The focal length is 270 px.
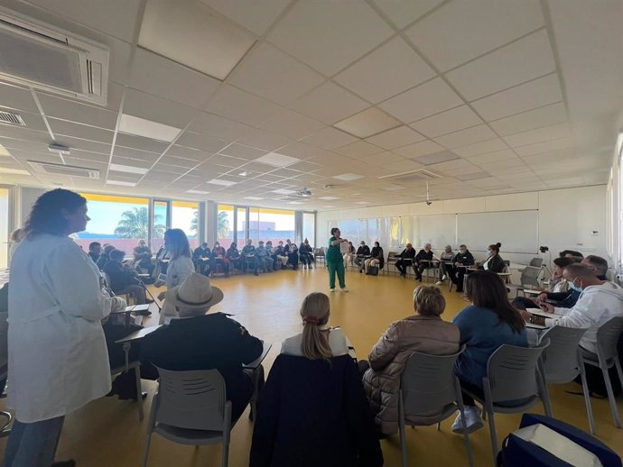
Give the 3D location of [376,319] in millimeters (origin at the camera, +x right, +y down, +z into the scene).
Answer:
(1117, 1492, 4605)

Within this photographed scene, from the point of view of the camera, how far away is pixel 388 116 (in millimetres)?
3164

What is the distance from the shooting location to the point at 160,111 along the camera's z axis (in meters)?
3.08

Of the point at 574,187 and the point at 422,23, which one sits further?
the point at 574,187

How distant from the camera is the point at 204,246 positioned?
952 centimetres

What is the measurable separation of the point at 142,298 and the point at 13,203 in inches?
255

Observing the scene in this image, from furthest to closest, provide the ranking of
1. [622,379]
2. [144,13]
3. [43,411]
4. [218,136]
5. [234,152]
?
[234,152], [218,136], [622,379], [144,13], [43,411]

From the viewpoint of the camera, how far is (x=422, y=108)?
2945 millimetres

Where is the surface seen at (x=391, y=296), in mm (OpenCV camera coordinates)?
(1965, 1543, 6547)

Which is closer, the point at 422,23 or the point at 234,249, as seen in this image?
the point at 422,23

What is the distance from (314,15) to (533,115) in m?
2.89

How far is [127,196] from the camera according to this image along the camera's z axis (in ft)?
31.7

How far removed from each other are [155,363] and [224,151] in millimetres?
3785

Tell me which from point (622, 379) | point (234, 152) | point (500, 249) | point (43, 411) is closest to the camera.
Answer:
point (43, 411)

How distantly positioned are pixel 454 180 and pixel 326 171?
130 inches

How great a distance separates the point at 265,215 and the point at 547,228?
1096cm

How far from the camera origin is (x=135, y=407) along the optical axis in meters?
2.33

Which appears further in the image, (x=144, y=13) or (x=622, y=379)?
(x=622, y=379)

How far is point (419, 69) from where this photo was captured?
7.45 feet

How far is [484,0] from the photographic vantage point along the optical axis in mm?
1598

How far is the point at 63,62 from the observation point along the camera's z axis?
213cm

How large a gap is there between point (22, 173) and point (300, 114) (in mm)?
7494

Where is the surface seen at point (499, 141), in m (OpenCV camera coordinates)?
(2.78, -1.35, 3.93)
